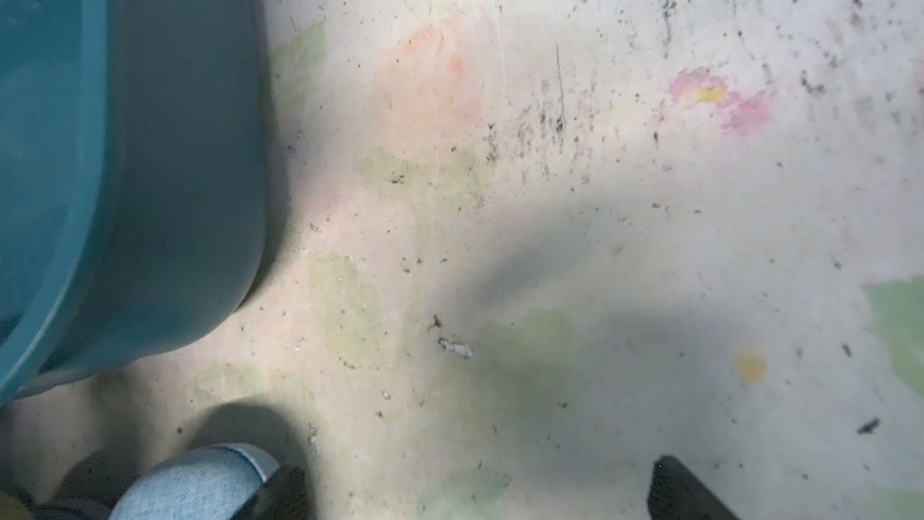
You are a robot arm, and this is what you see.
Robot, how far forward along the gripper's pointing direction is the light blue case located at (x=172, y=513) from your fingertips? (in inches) Estimated 0.5 inches.
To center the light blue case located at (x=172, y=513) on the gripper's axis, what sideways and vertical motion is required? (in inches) Needs 3.4 inches to the left and 1.4 inches down to point at the light blue case located at (x=172, y=513).
